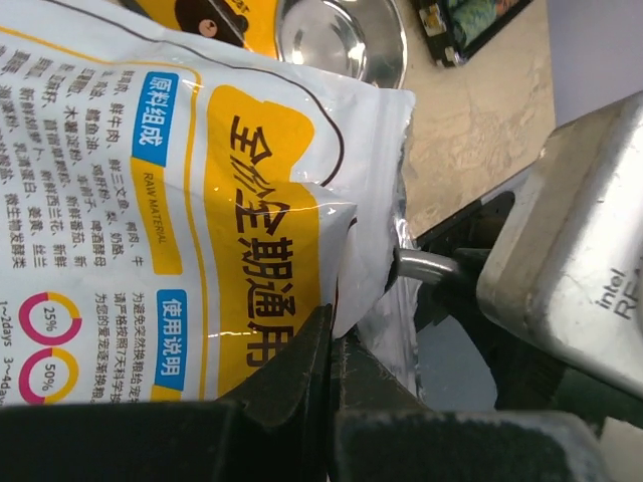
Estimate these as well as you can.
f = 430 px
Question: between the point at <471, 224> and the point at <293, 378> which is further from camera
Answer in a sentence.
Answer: In terms of distance to the camera, between the point at <471, 224> and the point at <293, 378> the larger belongs to the point at <471, 224>.

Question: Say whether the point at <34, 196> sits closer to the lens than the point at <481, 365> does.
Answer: yep

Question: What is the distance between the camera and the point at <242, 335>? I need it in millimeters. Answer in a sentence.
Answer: From the viewpoint of this photo, the point at <242, 335> is 143 mm away.

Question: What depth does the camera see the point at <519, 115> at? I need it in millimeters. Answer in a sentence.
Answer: Looking through the camera, the point at <519, 115> is about 621 mm away.

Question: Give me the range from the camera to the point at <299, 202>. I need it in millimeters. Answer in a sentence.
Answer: The camera's distance to the point at <299, 202> comes out to 135 mm.

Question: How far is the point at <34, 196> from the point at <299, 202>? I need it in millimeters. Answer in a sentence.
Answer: The straight-line distance between the point at <34, 196> and the point at <299, 202> is 76 mm.

